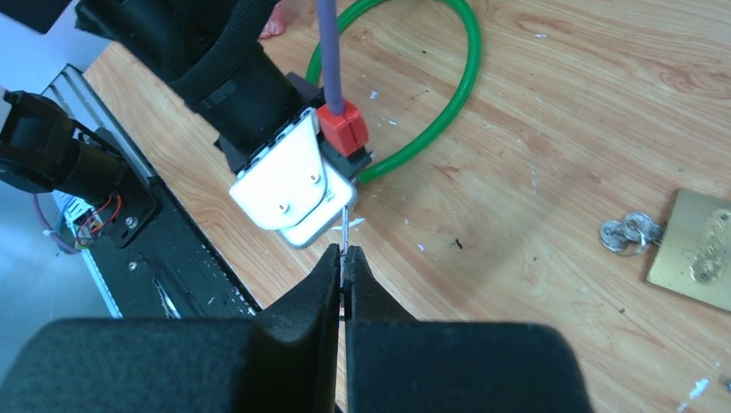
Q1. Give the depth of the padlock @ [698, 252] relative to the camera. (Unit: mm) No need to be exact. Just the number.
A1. 233

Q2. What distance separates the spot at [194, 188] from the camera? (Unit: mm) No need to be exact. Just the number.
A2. 432

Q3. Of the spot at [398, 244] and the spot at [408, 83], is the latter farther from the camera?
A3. Yes

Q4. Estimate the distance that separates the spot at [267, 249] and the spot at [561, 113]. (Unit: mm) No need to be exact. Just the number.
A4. 286

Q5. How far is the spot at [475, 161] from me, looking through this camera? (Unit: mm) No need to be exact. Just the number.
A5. 322

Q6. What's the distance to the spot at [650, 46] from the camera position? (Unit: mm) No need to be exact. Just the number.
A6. 301

